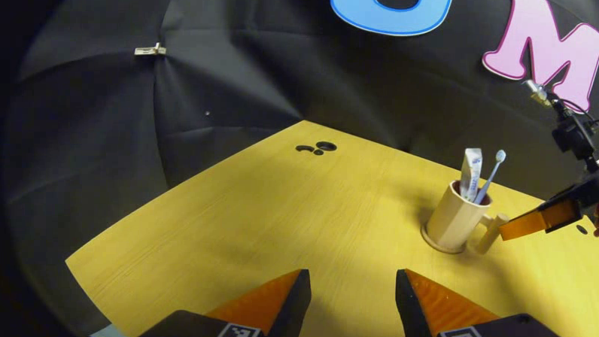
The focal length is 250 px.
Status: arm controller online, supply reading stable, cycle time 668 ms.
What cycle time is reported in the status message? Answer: The reported cycle time is 668 ms.
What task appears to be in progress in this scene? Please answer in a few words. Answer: Arranging toiletries
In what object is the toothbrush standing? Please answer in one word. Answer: Cup
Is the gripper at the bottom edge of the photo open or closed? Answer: The gripper is open.
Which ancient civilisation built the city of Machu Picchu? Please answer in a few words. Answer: The Inca civilisation
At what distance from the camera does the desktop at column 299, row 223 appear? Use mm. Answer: 346
